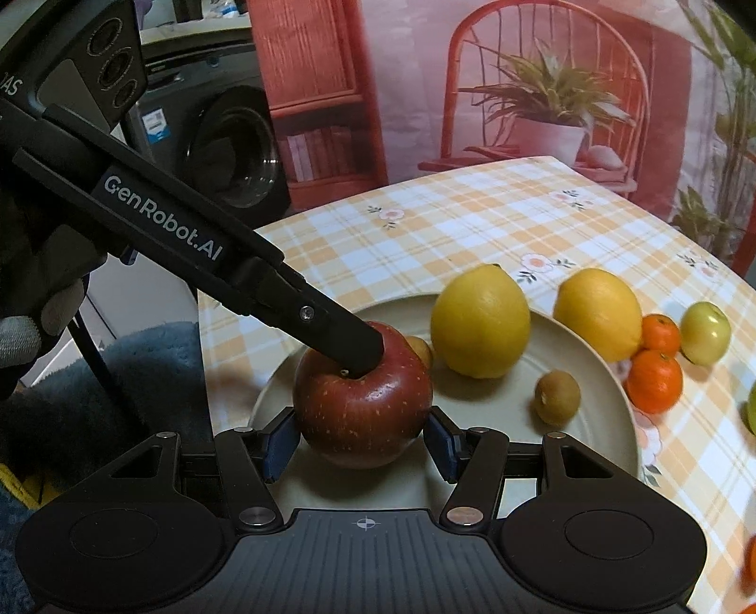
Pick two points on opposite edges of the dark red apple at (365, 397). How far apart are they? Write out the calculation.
Physical span ≈ 5.1 cm
Edges: (299, 428), (427, 370)
Span in pixels = √((427 − 299)² + (428 − 370)²) = 141 px
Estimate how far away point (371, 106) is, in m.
0.541
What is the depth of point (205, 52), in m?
0.689
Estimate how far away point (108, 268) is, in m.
0.682
